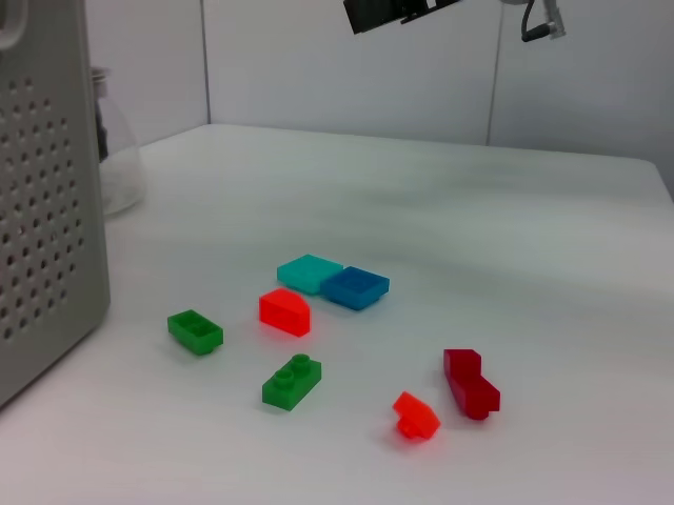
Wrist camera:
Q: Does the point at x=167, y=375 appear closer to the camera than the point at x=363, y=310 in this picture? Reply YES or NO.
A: YES
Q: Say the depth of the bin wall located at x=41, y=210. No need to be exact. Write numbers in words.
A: Twenty-nine centimetres
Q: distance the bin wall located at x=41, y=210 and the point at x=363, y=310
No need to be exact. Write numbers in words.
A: Nineteen centimetres
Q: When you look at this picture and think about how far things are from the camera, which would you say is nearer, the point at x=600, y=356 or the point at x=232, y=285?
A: The point at x=600, y=356
